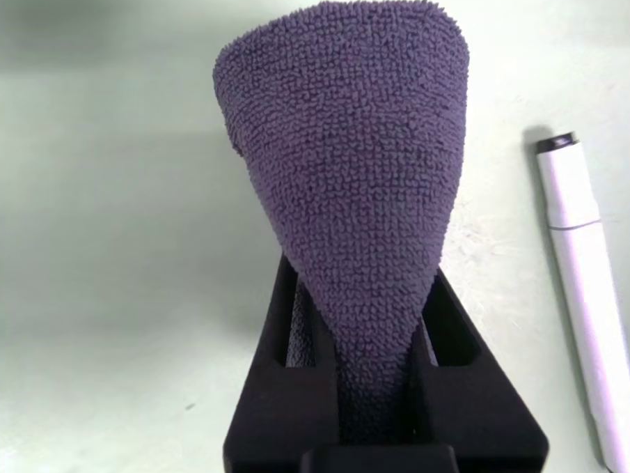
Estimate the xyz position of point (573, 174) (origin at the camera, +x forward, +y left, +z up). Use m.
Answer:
(0.175, -0.102, 0.024)

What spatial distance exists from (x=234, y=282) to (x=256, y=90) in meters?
0.11

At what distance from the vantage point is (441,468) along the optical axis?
0.195 feet

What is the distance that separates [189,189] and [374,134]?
0.379ft

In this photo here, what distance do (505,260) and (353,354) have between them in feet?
0.42

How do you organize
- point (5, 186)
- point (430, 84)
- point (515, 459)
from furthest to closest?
point (5, 186)
point (430, 84)
point (515, 459)

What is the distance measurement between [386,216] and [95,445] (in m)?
0.17

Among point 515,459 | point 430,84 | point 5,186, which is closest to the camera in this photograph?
point 515,459

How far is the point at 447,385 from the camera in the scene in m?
0.08

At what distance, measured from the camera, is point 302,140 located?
8.6 cm

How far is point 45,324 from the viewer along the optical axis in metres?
0.18

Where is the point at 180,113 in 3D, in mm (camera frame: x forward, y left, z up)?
(179, 53, 49)

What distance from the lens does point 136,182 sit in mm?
180

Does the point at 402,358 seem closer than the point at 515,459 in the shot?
No

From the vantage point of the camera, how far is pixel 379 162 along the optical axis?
0.276ft

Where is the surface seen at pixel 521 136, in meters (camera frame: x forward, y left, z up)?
(0.188, -0.087, 0.042)

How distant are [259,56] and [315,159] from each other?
2.3cm

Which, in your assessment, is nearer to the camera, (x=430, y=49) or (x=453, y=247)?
(x=430, y=49)

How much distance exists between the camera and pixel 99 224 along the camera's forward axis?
0.18 meters

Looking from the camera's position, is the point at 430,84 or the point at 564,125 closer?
the point at 430,84

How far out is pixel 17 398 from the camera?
0.18 metres

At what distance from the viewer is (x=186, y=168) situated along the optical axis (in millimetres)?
181
